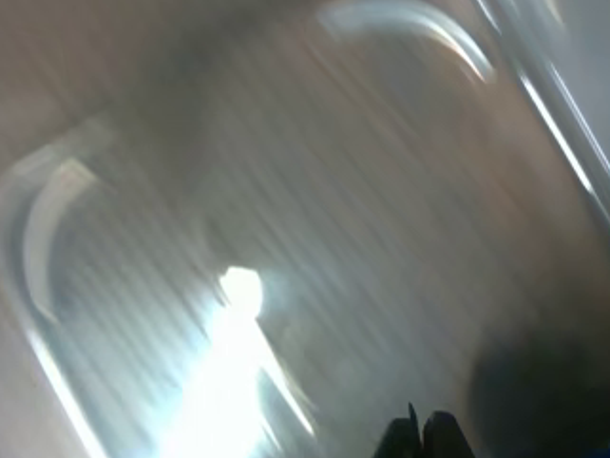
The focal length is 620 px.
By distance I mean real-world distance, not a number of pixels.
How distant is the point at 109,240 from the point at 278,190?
0.036 metres

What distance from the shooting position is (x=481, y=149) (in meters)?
0.112

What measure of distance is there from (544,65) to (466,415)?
0.067m

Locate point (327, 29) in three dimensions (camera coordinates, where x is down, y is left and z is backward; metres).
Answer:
(-0.038, -0.005, -0.119)

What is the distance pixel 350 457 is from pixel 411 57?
7.8cm

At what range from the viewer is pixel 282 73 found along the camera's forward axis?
0.122 meters

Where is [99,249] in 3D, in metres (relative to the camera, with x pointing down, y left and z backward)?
(0.004, 0.040, -0.133)

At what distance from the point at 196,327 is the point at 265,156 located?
0.037 meters

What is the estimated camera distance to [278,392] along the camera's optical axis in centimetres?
12.4

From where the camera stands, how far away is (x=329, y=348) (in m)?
0.120

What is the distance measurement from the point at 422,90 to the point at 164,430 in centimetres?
8.5

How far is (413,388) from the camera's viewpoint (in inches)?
4.57

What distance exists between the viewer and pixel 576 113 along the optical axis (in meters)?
0.107

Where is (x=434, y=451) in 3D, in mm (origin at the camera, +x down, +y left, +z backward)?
(30, -17, -80)

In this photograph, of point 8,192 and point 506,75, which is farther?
point 8,192

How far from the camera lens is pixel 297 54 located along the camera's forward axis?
12.1cm

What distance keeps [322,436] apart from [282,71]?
0.071 metres

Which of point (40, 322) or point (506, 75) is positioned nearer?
point (506, 75)

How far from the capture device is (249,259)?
0.409 ft

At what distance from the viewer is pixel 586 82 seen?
4.17 inches
